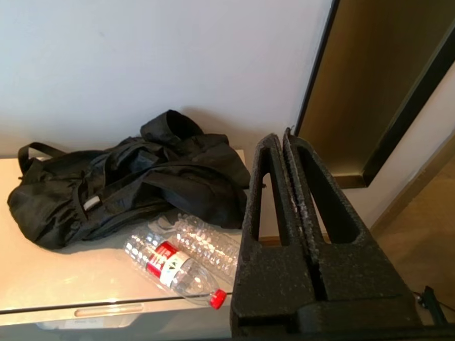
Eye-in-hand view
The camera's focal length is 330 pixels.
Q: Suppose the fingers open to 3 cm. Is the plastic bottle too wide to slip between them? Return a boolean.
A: True
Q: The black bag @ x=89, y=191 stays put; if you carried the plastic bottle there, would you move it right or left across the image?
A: Left
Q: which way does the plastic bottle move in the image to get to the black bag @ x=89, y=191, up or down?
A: Up
